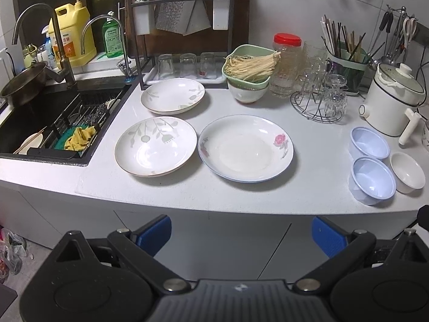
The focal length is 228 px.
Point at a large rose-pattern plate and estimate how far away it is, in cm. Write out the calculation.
Position in the image: (246, 148)
Opposite edges: (198, 141), (294, 157)
Size in the image = √((294 − 198)² + (157 − 141)²) = 97 px
Physical size ≈ 20.3 cm
Distance from the camera = focal length × physical size ÷ size in the image = 228 × 20.3 ÷ 97 = 47.7 cm
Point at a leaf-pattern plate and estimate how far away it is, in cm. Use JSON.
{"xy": [156, 146], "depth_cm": 49.7}
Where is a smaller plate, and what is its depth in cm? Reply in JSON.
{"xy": [173, 95], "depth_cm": 64.2}
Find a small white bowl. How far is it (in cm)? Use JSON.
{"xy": [408, 176], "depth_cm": 49.0}
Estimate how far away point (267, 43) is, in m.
0.72
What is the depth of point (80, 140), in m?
0.57
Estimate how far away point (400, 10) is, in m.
0.50
